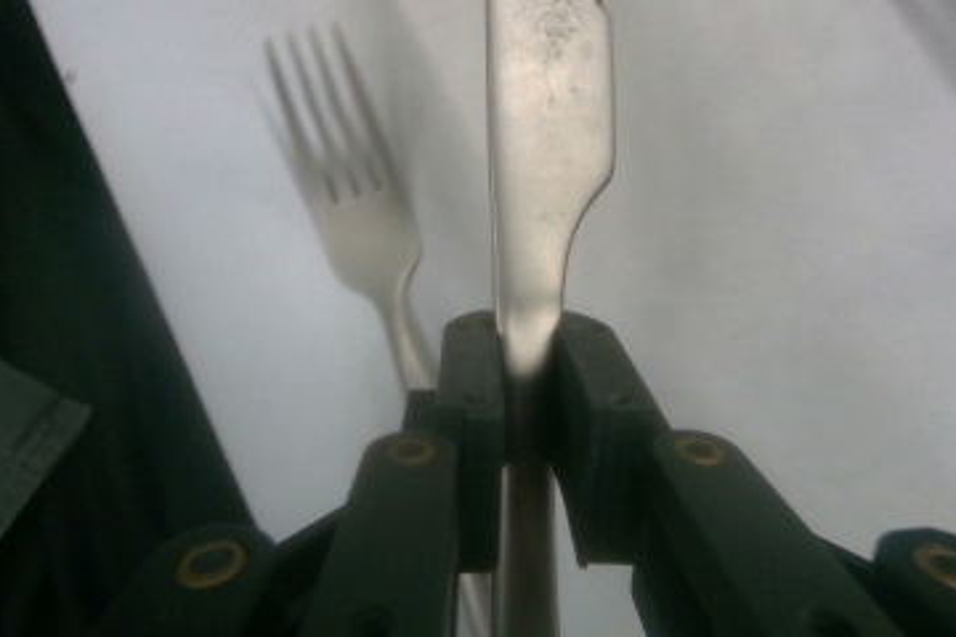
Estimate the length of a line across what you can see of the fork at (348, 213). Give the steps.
True span: about 2.3 cm
Edges: (318, 225), (402, 193)
Span in pixels = sqrt((402 - 318)^2 + (225 - 193)^2) = 90 px
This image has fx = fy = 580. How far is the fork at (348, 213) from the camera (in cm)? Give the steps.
Depth = focal length * true span / span in pixels = 580 * 2.3 / 90 = 14.8 cm
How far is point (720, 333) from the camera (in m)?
0.15
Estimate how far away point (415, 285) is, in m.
0.15
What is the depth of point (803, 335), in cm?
15.0
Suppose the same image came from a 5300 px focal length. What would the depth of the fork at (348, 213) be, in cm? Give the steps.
Depth = focal length * true span / span in pixels = 5300 * 2.3 / 90 = 135.4 cm
